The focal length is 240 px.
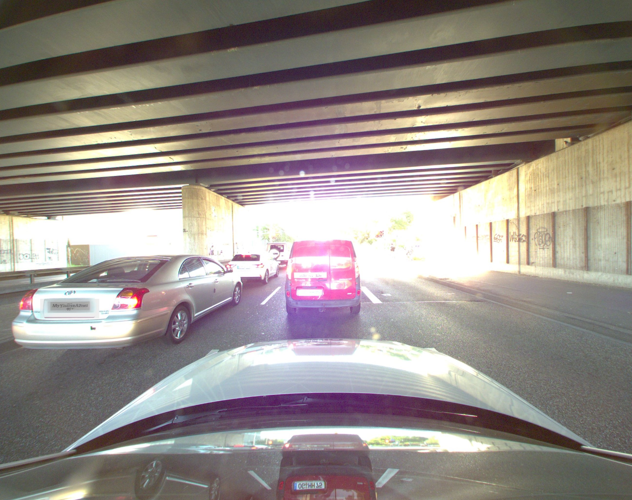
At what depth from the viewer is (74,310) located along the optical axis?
3.04 m

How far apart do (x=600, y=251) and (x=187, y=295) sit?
1133 centimetres

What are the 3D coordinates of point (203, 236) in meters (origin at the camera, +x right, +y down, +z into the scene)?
(-6.25, -0.63, 12.70)

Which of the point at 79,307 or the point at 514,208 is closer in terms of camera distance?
the point at 79,307

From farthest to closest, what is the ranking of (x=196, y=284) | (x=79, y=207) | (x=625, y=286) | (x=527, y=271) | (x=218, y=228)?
1. (x=79, y=207)
2. (x=218, y=228)
3. (x=527, y=271)
4. (x=625, y=286)
5. (x=196, y=284)

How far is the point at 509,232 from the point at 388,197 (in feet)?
29.7

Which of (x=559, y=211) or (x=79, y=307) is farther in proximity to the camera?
(x=559, y=211)

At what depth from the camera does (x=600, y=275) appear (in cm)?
723

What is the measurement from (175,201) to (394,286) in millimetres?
16984

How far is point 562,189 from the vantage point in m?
8.33

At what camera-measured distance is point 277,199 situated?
18604mm

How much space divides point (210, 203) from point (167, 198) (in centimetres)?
582

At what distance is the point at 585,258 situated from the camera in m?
7.63

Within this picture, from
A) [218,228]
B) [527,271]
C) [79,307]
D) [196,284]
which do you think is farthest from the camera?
[218,228]

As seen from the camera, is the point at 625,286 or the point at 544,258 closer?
the point at 625,286

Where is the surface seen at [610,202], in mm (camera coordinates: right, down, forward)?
(8523, -1334, 6939)

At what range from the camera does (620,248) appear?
266 inches

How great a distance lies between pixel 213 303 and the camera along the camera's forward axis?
518 cm

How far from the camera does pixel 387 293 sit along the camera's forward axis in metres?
7.81

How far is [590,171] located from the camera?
746 cm

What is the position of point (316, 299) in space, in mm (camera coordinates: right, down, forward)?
(-91, 1093, 5132)

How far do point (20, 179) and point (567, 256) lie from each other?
23.9m

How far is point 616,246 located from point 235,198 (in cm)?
1837
